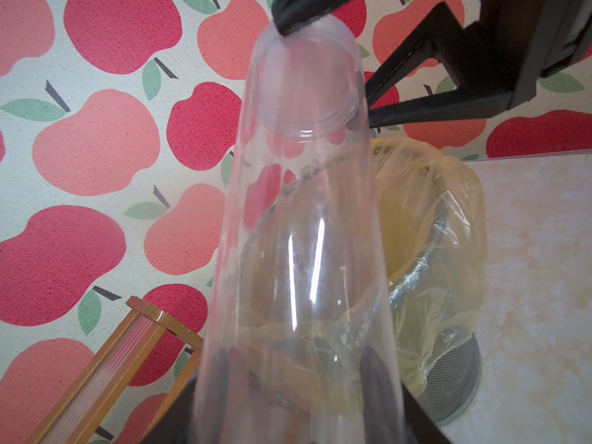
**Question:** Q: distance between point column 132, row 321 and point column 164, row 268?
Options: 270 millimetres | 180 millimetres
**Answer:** 180 millimetres

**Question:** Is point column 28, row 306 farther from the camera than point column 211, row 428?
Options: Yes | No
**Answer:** Yes

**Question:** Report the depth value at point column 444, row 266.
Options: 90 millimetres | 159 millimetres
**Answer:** 159 millimetres

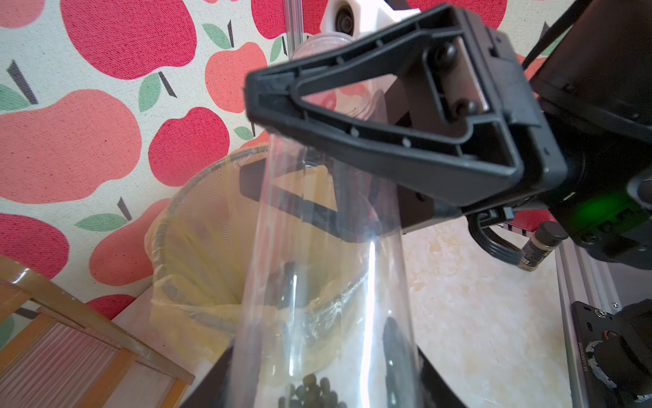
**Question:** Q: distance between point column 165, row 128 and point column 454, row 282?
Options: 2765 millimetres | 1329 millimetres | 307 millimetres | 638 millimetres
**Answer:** 638 millimetres

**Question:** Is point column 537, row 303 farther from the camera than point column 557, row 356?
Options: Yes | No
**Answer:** Yes

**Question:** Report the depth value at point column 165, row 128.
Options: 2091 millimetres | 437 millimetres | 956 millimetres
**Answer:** 437 millimetres

